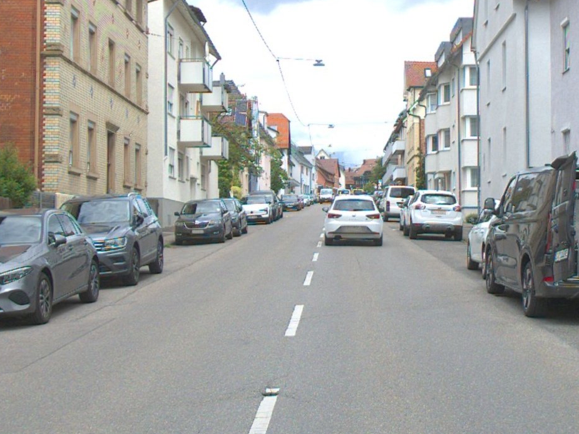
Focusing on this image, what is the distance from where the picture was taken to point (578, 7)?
27462mm

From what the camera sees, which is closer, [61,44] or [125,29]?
[61,44]

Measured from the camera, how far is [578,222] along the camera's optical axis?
41.9 ft

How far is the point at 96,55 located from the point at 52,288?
21919 millimetres

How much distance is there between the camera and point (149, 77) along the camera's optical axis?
47303mm

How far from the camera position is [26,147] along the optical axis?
2971 cm

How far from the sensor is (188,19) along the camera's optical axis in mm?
52096

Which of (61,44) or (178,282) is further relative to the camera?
(61,44)

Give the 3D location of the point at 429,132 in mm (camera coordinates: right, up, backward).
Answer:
(9931, 5737, -71144)

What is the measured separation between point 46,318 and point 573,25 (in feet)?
64.8

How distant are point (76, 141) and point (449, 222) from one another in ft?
41.6

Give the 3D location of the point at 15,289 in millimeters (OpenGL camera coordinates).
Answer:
(-3335, -834, -12595)

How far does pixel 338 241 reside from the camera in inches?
1245

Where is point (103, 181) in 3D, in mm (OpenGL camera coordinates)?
(-6314, 1181, -34942)

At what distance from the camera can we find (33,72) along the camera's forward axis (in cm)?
2975

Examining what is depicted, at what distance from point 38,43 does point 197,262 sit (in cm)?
906

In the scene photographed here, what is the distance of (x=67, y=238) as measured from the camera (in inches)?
562

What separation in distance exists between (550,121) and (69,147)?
669 inches

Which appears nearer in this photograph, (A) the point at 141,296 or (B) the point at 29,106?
(A) the point at 141,296

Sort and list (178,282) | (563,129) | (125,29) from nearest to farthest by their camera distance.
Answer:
(178,282) < (563,129) < (125,29)

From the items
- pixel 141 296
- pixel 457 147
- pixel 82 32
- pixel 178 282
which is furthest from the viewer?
pixel 457 147

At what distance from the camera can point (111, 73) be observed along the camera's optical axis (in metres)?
36.7

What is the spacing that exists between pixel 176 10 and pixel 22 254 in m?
38.9
